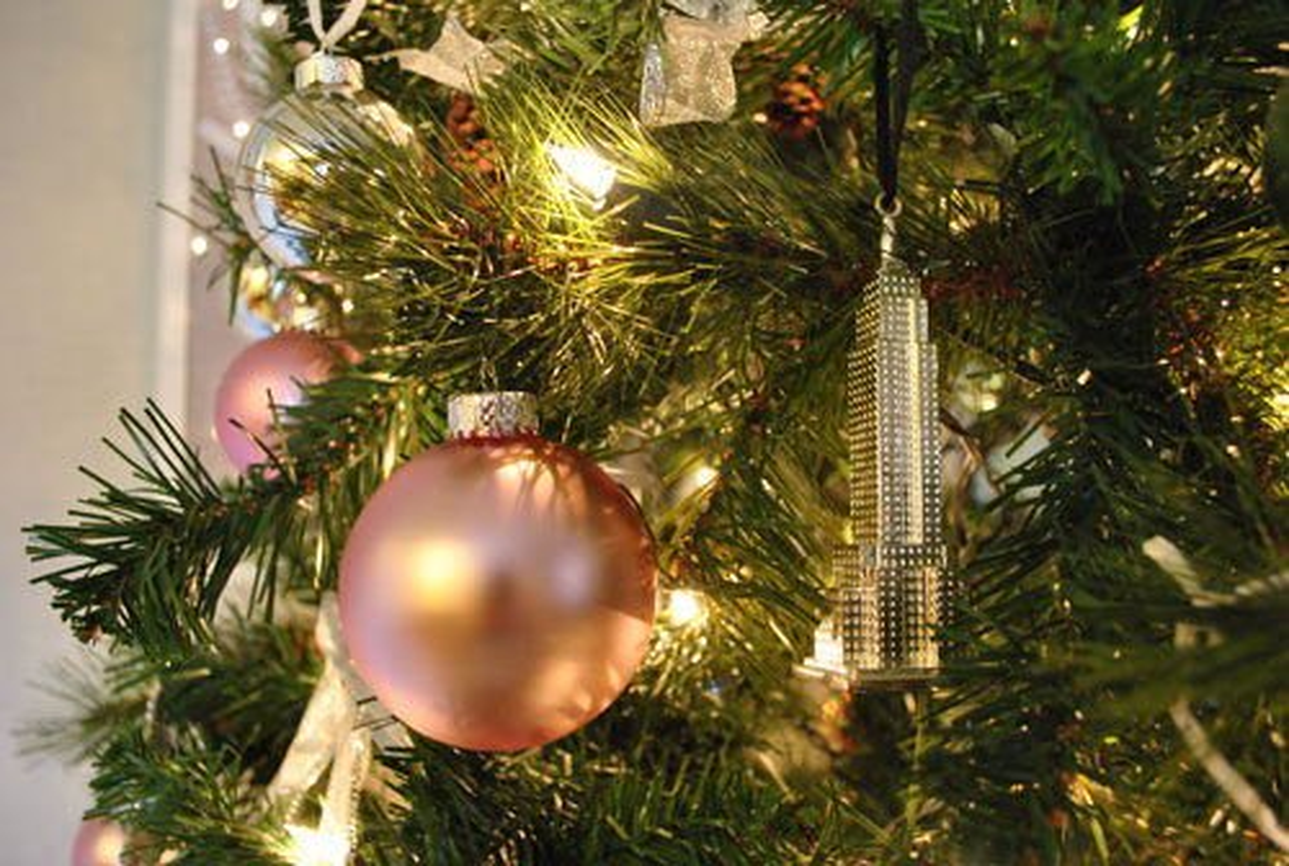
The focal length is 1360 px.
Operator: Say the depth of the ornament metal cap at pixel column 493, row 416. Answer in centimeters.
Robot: 32.7 cm
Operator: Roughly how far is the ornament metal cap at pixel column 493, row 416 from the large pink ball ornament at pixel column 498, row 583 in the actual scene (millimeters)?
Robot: 44 mm
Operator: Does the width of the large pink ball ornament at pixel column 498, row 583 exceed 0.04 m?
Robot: yes
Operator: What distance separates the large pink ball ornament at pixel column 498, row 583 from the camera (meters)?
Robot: 0.304 m
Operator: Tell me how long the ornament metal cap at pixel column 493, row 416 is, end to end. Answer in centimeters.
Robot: 2.0 cm
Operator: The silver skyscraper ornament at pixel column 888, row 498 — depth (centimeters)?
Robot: 30.0 cm
